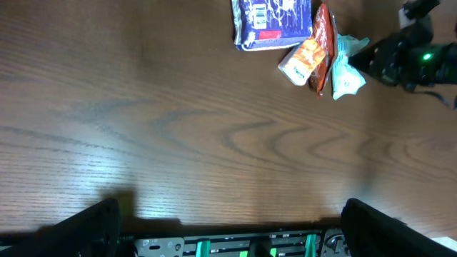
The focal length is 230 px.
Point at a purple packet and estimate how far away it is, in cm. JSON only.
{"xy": [273, 23], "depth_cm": 34.8}
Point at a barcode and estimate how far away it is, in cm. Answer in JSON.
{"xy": [259, 25], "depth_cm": 34.0}
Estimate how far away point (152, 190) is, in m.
0.360
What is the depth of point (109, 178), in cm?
33.3
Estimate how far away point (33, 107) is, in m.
0.287
